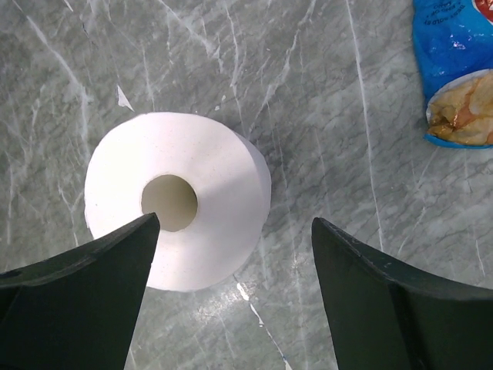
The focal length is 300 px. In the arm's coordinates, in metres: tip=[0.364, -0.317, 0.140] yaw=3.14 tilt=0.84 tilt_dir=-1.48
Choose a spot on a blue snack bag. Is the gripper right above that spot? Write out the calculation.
Blue snack bag: at (452, 30)
Spot straight below the gripper: (239, 215)
Error right in the picture ≈ 0.145 m
Error up in the picture ≈ 0.127 m
Picture right, in the arm's axes = (cos(yaw), sin(yaw)) = (cos(3.14), sin(3.14)) = (-1.000, 0.002)
Picture up, in the arm's axes = (-sin(yaw), cos(yaw)) = (-0.002, -1.000)
Move = error right · picture right + error up · picture up = 0.145 · (-1.000, 0.002) + 0.127 · (-0.002, -1.000) = (-0.145, -0.127) m
Goal = tip + move = (0.364, -0.317) + (-0.145, -0.127) = (0.219, -0.444) m
Length of the move = √((-0.145)² + (-0.127)²) = 0.193 m
Lined up (within 0.02 m)? 0.193 ≥ 0.02, so no
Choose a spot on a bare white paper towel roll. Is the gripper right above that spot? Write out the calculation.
Bare white paper towel roll: at (177, 166)
Spot straight below the gripper: (239, 215)
Error right in the picture ≈ -0.036 m
Error up in the picture ≈ 0.028 m
Picture right, in the arm's axes = (cos(yaw), sin(yaw)) = (cos(3.14), sin(3.14)) = (-1.000, 0.002)
Picture up, in the arm's axes = (-sin(yaw), cos(yaw)) = (-0.002, -1.000)
Move = error right · picture right + error up · picture up = -0.036 · (-1.000, 0.002) + 0.028 · (-0.002, -1.000) = (0.036, -0.028) m
Goal = tip + move = (0.364, -0.317) + (0.036, -0.028) = (0.400, -0.345) m
Length of the move = √(0.036² + (-0.028)²) = 0.046 m
Lined up (within 0.02 m)? 0.046 ≥ 0.02, so no
